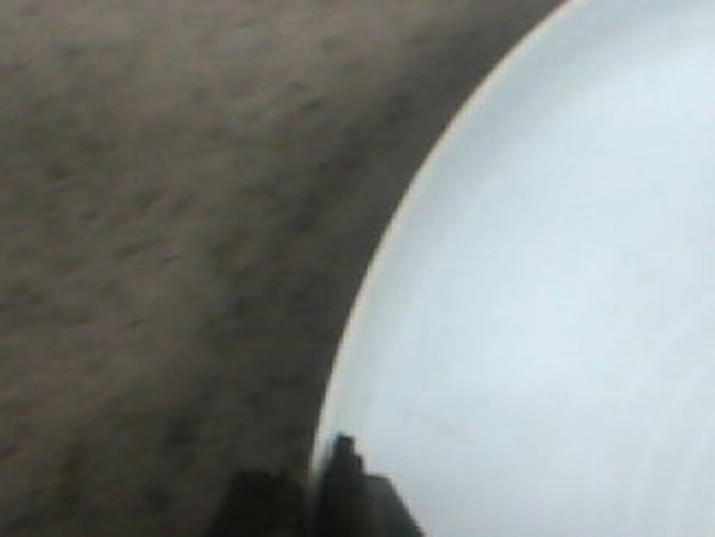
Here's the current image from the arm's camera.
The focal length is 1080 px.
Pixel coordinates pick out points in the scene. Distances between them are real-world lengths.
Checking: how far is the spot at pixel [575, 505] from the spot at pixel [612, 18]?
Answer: about 0.074 metres
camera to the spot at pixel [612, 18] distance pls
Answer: about 0.169 metres
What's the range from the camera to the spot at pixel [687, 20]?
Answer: about 0.175 metres
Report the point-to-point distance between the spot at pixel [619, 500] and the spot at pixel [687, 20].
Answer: about 0.076 metres
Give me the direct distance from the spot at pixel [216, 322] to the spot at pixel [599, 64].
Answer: about 0.072 metres
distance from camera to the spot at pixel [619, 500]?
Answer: about 0.164 metres
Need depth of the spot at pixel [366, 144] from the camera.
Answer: about 0.182 metres
